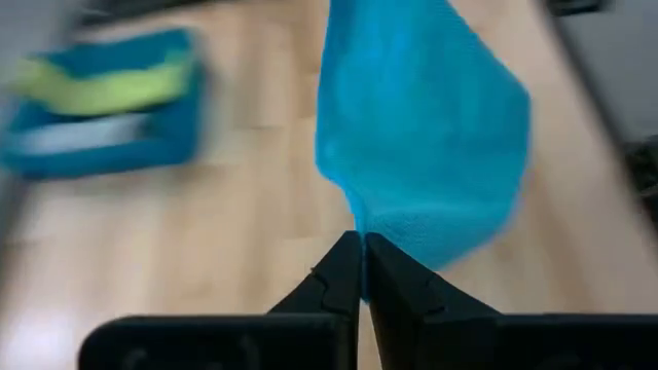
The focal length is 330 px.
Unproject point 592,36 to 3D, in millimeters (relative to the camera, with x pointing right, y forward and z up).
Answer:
(307, 387, 179)

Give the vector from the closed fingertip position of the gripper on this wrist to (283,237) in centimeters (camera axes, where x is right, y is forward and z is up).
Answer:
(-6.3, 25.1, -3.5)

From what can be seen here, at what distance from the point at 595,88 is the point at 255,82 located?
1.345 feet

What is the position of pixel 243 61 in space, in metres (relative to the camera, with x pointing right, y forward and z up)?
(-0.129, 0.484, 0.186)

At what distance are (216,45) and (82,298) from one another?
38.5 cm

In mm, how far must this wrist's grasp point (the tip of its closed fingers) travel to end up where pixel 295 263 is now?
249

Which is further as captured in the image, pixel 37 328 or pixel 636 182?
pixel 37 328

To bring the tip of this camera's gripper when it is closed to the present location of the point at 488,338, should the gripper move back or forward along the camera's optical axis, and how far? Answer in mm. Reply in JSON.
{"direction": "back", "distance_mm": 73}

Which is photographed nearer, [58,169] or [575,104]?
[575,104]

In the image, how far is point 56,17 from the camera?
609 mm

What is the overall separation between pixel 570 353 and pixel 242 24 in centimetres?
57.9

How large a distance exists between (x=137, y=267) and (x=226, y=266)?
0.112 metres

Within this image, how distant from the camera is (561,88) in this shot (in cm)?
36.9

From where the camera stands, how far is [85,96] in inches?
18.45

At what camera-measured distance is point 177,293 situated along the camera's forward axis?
0.358 meters

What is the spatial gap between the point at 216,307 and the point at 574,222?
0.361 meters

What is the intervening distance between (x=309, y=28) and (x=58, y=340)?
0.498 metres

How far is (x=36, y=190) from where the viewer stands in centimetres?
45.8

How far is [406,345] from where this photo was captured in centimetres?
6.4

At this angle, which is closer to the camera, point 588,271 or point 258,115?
point 588,271

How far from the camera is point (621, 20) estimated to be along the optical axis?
15.31 inches

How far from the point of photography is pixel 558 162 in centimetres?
33.6

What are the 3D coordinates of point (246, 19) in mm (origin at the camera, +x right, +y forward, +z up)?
(-135, 520, 266)

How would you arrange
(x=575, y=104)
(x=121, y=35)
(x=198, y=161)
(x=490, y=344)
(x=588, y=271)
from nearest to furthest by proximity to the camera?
(x=490, y=344) → (x=588, y=271) → (x=575, y=104) → (x=198, y=161) → (x=121, y=35)

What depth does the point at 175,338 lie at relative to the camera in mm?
35

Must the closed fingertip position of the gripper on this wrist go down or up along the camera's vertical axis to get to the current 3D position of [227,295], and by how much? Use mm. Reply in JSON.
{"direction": "down", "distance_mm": 93}

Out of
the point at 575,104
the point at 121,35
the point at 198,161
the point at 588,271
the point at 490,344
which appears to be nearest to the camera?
the point at 490,344
